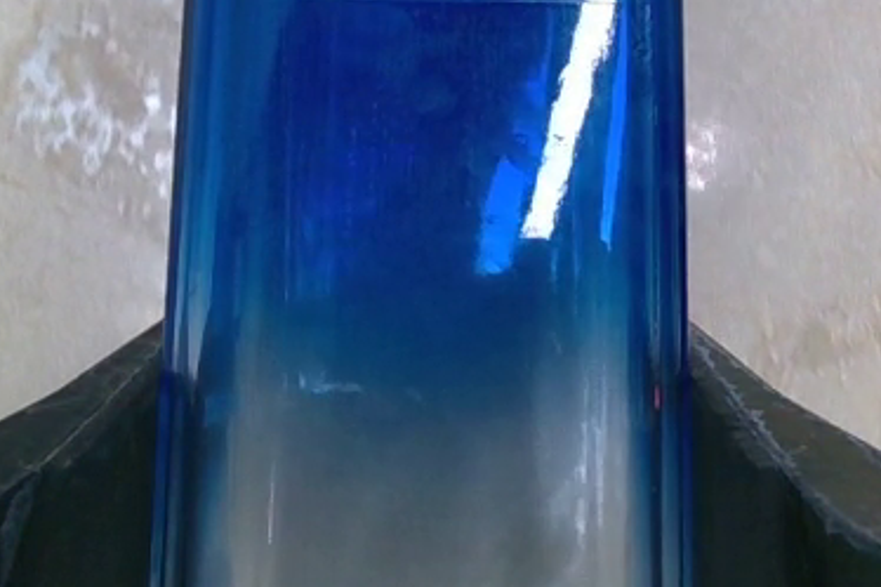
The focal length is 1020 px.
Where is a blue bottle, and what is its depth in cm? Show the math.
Location: (418, 552)
Endpoints: (177, 162), (681, 162)
Apparent size = 681 − 177 = 504 px
Actual size ≈ 5.8 cm
Distance from the camera = focal length × actual size ÷ apparent size = 1020 × 5.8 ÷ 504 = 11.7 cm
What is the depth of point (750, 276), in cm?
20.6
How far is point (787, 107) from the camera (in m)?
0.213
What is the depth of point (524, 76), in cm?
11.6
